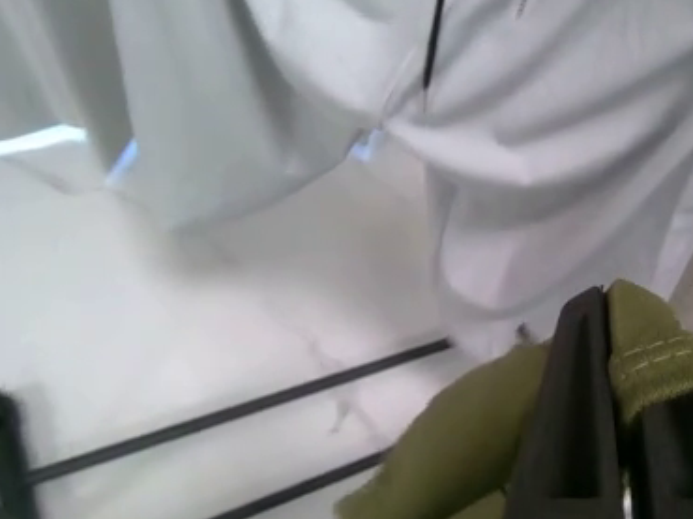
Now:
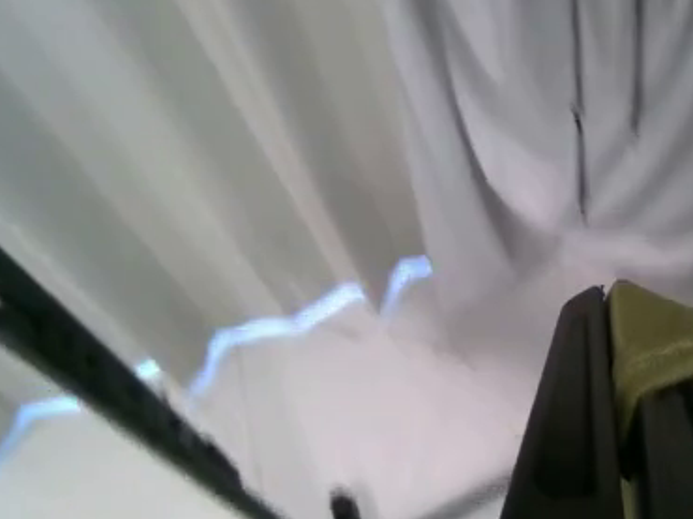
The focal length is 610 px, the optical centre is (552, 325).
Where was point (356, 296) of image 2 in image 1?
[74, 139]
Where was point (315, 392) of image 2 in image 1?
out of view
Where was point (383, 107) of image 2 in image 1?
out of view
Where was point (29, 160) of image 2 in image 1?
out of view
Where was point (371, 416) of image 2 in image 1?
[69, 298]
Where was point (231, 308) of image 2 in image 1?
out of view
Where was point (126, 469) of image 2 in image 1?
out of view
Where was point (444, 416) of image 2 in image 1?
[177, 315]
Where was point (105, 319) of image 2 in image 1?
out of view
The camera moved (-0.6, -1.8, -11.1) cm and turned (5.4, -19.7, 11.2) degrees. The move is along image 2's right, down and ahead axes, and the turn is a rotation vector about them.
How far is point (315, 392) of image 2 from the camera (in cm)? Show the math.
Match in image 1: out of view, so can't triangulate
Estimated depth ≈ 120.7 cm
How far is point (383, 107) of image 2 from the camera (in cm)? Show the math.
Match in image 1: out of view, so can't triangulate
Estimated depth ≈ 107.0 cm
